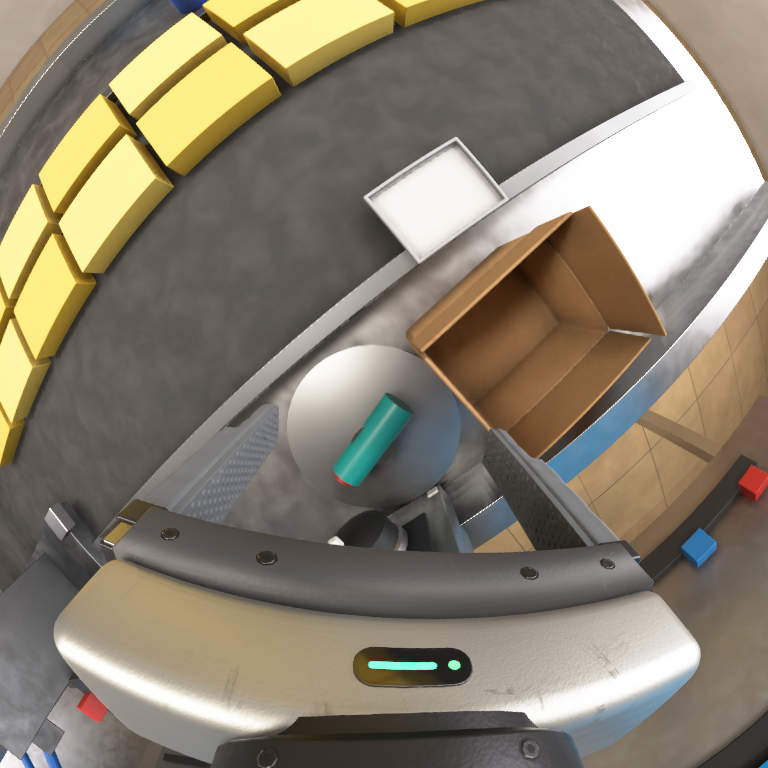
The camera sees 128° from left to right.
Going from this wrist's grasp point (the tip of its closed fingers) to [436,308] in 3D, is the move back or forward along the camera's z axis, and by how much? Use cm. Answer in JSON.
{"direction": "forward", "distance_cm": 17.4}

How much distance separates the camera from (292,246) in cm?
40.1

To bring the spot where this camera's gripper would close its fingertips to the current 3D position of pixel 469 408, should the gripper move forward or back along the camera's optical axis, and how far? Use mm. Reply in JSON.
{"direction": "forward", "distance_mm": 39}

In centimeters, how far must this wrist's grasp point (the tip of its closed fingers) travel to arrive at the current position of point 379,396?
20.4

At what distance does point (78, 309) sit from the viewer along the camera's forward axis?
0.401m

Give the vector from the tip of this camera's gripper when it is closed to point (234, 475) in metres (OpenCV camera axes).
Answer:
(-0.063, 0.007, -0.073)

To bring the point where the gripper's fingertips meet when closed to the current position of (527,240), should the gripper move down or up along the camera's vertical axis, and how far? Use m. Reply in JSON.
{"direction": "up", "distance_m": 0.161}

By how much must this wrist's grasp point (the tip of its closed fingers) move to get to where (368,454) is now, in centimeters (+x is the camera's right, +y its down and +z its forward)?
(-1.7, 4.7, 17.4)

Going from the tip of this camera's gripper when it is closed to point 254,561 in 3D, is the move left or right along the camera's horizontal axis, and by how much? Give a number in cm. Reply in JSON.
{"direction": "left", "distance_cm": 2.7}

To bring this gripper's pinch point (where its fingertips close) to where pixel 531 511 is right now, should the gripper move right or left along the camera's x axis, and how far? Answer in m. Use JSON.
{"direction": "right", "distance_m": 0.065}

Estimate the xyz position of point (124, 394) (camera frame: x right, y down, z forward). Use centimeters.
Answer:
(-41.3, 1.7, 44.0)

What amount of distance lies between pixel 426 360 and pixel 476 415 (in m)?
0.056

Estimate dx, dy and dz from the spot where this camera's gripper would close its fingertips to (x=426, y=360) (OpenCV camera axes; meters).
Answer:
(0.030, -0.048, 0.031)

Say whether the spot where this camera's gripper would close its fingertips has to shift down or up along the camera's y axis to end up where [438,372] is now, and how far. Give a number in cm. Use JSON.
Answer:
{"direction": "up", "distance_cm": 4.0}

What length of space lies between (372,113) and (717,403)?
2411 mm

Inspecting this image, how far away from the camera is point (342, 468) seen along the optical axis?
388 millimetres

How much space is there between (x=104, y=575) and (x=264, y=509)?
0.499 m

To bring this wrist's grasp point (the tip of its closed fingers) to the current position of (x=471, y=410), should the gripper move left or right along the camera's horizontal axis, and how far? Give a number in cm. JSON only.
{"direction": "right", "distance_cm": 6.4}

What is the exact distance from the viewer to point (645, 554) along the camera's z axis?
55.0 cm

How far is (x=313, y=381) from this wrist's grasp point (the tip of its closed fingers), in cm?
22.2
